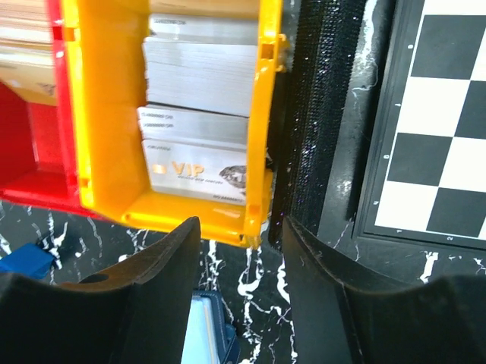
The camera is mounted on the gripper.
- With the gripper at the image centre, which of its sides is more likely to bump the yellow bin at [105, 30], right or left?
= left
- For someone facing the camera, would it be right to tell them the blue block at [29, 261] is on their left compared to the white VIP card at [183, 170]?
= no
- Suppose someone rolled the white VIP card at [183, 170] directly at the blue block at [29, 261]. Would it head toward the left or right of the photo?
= left
